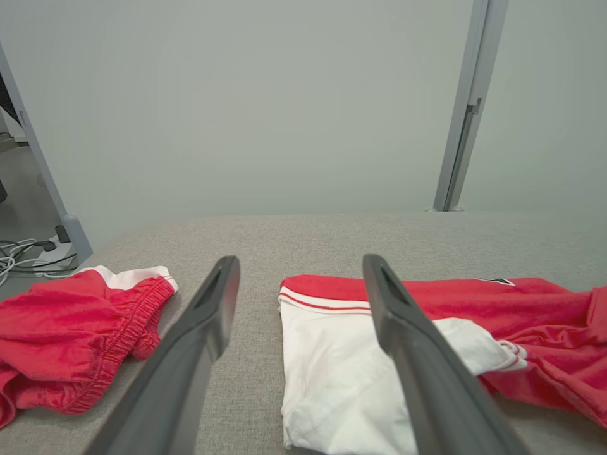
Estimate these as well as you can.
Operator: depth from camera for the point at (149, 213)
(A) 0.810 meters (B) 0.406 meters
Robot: A
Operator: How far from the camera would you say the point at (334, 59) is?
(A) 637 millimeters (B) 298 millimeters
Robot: A
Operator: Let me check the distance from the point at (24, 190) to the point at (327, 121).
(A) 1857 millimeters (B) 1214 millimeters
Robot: A
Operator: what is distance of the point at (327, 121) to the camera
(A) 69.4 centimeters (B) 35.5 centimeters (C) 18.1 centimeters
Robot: A
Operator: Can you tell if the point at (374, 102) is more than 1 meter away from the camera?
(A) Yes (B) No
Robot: B
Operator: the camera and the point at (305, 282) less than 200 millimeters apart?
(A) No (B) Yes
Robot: A
